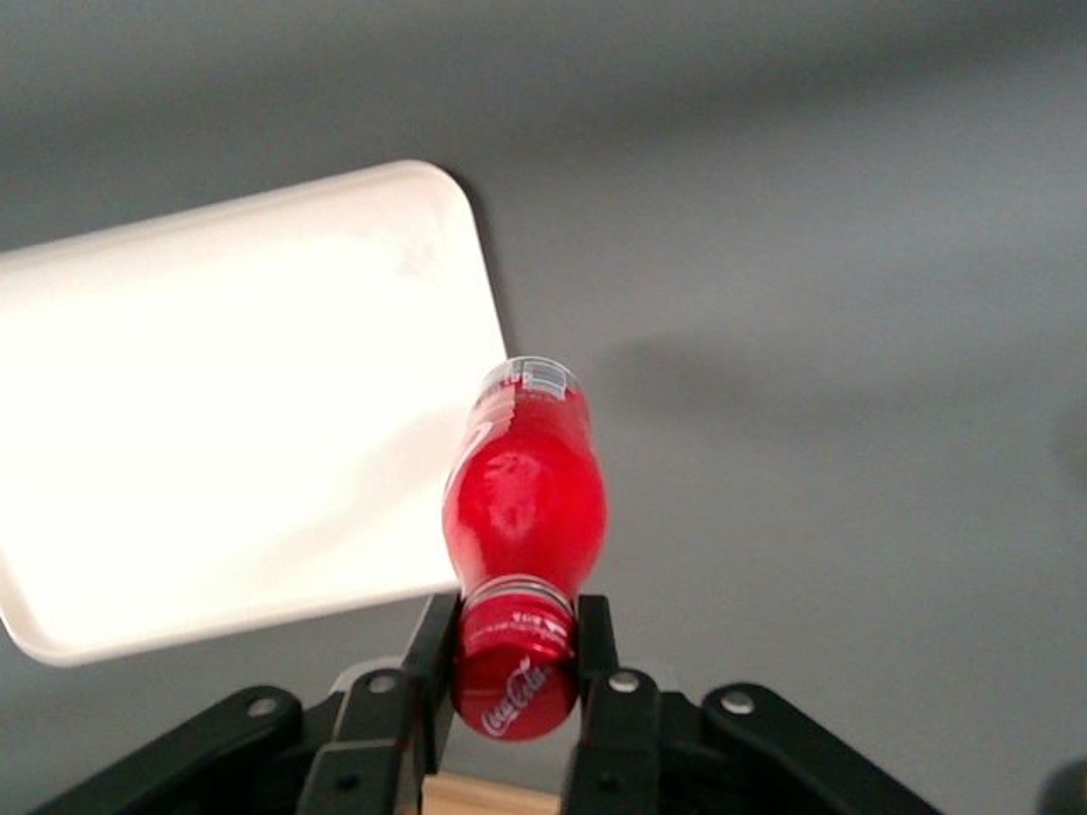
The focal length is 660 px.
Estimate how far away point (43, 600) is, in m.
0.445
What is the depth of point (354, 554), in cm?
44.1
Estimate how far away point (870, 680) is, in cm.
47.4
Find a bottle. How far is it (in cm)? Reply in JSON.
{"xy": [522, 508], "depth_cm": 17.3}
